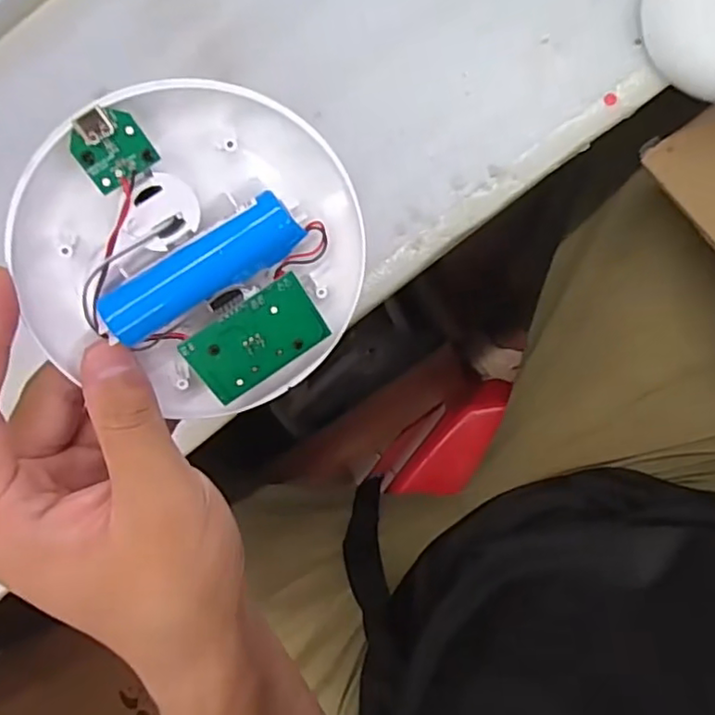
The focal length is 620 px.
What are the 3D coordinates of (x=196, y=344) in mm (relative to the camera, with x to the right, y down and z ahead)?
(-53, -4, 203)

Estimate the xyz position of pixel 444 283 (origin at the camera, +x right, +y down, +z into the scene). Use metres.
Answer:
(0.119, -0.102, 0.857)

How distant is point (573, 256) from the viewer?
1.740 feet

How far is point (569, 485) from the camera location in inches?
17.14

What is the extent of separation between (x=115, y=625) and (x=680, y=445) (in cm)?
41.2

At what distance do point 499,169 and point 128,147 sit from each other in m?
0.249

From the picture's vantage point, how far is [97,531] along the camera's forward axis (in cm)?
19.1

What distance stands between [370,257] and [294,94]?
0.109 m

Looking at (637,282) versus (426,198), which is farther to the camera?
(637,282)

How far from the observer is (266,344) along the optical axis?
0.211 meters

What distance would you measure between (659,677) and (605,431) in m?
0.273

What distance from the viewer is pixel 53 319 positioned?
0.641 ft

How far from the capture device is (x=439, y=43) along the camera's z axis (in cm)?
37.9

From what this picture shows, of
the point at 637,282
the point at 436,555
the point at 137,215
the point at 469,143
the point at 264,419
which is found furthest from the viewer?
the point at 264,419

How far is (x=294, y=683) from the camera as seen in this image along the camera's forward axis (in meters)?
0.276

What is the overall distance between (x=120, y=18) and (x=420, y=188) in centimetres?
22.8

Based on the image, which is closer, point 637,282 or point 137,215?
point 137,215

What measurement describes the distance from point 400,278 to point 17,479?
24.2cm

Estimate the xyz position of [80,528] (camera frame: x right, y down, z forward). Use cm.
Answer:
(-8.6, 5.3, 19.0)

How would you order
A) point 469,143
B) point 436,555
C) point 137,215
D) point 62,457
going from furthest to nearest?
point 436,555 → point 469,143 → point 62,457 → point 137,215

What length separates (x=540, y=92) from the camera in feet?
1.228

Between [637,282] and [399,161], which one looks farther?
[637,282]

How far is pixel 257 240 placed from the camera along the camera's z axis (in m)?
0.194
